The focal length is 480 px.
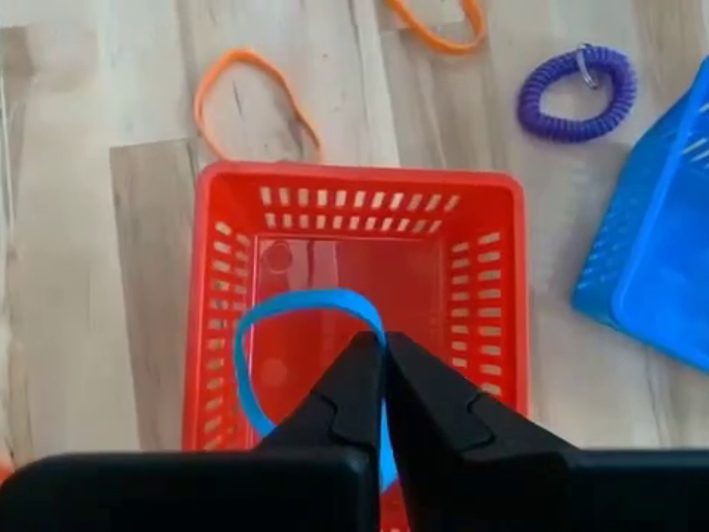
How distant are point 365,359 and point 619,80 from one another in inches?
8.75

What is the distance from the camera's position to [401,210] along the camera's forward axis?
188 millimetres

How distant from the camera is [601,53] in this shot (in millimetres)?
233

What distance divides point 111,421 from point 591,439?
0.216 meters

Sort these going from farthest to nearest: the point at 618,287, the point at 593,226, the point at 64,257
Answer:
the point at 593,226
the point at 64,257
the point at 618,287

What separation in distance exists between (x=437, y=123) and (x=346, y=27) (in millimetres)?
64

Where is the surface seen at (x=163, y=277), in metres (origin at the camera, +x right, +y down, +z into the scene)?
(-0.086, 0.005, 0.212)

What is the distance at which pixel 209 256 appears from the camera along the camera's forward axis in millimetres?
161

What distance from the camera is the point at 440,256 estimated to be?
0.714 feet

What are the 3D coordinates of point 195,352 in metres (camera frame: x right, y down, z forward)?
(-0.052, 0.028, 0.154)

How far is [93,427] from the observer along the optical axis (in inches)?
8.04

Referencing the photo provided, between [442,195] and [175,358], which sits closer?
[442,195]

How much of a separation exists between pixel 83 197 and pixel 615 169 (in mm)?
251

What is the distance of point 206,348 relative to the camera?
0.160m

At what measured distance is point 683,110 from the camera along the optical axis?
180mm

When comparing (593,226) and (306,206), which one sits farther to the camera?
(593,226)

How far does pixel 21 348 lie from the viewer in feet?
0.669

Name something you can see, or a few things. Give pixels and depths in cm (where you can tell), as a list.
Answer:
- red basket [356,253]: 21.6 cm
- blue band [248,362]
